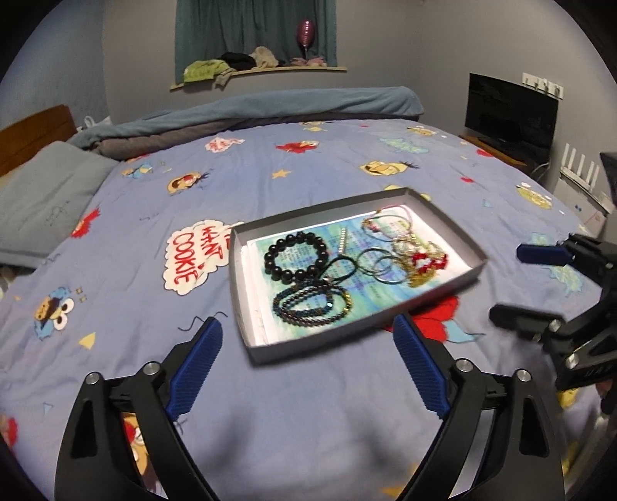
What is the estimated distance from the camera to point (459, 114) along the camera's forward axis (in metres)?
1.33

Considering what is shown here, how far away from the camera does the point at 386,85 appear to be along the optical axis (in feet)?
6.29

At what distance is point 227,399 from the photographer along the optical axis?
176mm

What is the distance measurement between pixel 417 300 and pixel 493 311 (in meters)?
0.10

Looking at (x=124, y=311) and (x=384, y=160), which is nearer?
(x=124, y=311)

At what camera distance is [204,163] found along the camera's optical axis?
61.1 cm

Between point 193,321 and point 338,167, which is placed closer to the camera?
point 193,321

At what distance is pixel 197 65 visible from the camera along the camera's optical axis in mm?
1382

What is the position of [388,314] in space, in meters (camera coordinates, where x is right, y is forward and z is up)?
(0.075, 0.210, -0.056)

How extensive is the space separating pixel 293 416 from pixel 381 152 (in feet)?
2.15

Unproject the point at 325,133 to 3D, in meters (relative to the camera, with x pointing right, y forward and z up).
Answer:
(0.061, 0.781, 0.437)

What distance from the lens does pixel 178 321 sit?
234 mm

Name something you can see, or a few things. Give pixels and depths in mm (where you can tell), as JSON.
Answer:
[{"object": "dark screen", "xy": [511, 116]}, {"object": "shallow grey tray", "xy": [237, 293], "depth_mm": 244}, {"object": "black bead bracelet", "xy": [295, 259]}]

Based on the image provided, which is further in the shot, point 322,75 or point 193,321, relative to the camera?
point 322,75

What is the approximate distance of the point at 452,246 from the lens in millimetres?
297

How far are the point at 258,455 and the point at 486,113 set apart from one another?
6.231 feet

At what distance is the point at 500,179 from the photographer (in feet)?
1.62

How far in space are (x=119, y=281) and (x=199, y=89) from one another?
80.73 inches
